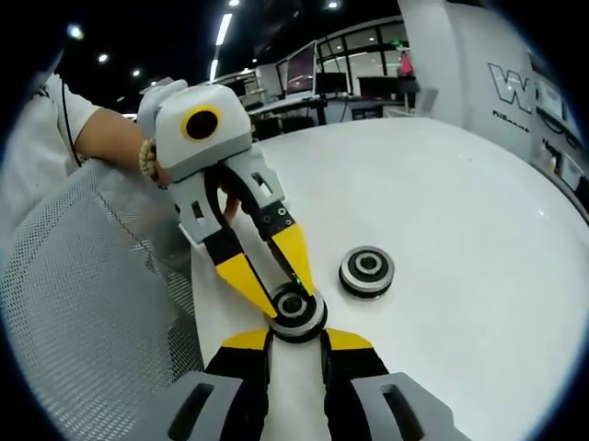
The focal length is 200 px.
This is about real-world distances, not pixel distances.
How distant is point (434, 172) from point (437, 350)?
12.06 inches

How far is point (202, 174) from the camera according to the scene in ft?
0.446

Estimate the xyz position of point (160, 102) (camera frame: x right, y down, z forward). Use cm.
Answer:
(-10.5, -10.1, 9.6)

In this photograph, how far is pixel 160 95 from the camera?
0.094 meters

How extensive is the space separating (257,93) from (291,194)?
4.412 metres

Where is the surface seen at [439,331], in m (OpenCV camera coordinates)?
(0.105, 0.073, 0.102)

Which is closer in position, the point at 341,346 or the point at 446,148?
the point at 341,346

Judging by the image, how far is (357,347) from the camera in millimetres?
76

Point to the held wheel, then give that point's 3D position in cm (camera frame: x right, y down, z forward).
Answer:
(297, 312), at (0.0, 5.2, 11.9)

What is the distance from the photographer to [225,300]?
6.10 inches

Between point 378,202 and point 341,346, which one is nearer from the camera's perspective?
point 341,346

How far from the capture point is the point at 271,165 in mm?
374

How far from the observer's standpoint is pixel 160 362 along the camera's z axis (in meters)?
0.102

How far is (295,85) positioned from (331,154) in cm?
58.0

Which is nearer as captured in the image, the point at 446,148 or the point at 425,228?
the point at 425,228

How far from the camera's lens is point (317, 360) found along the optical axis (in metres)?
0.109

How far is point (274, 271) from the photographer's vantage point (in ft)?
0.567

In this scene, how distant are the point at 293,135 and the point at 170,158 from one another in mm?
524
